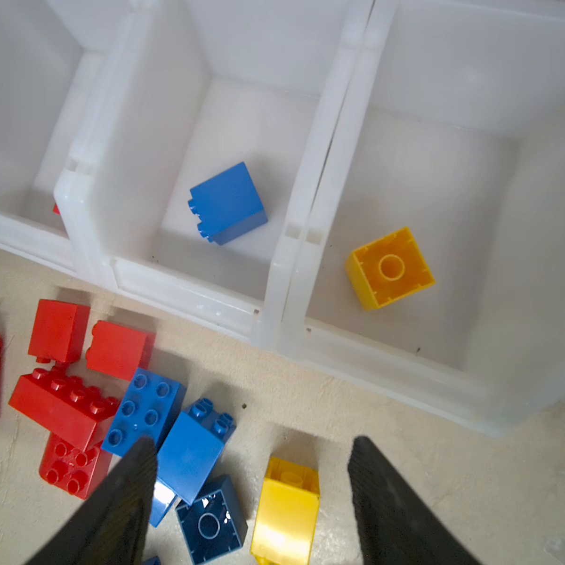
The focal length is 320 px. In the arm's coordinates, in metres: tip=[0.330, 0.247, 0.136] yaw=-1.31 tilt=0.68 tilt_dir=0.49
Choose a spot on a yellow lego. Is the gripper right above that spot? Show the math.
Yellow lego: pixel (391, 267)
Going straight down, the gripper lands at: (282, 394)
Gap right in the image: about 0.064 m
Gap up in the image: about 0.070 m
Image right, in the arm's axes = (cos(yaw), sin(yaw)) = (cos(-1.31), sin(-1.31)) = (0.258, -0.966)
Image up, in the arm's axes = (-sin(yaw), cos(yaw)) = (0.966, 0.258)
Move = gap right * image right + gap up * image up = 0.064 * (0.258, -0.966) + 0.070 * (0.966, 0.258) = (0.084, -0.044) m
Goal = tip + move = (0.330, 0.247) + (0.084, -0.044) = (0.414, 0.203) m
Length of the move = sqrt(0.084^2 + (-0.044)^2) = 0.095 m
Lined up (within 0.02 m)? 0.095 >= 0.02, so no
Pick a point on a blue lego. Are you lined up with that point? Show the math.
Blue lego: pixel (193, 452)
Going straight down, the gripper lands at: (282, 394)
Gap right in the image: about -0.051 m
Gap up in the image: about -0.027 m
Image right, in the arm's axes = (cos(yaw), sin(yaw)) = (cos(-1.31), sin(-1.31)) = (0.258, -0.966)
Image up, in the arm's axes = (-sin(yaw), cos(yaw)) = (0.966, 0.258)
Move = gap right * image right + gap up * image up = -0.051 * (0.258, -0.966) + (-0.027) * (0.966, 0.258) = (-0.039, 0.042) m
Goal = tip + move = (0.330, 0.247) + (-0.039, 0.042) = (0.291, 0.289) m
Length of the move = sqrt((-0.039)^2 + 0.042^2) = 0.057 m
Lined up (within 0.02 m)? 0.057 >= 0.02, so no
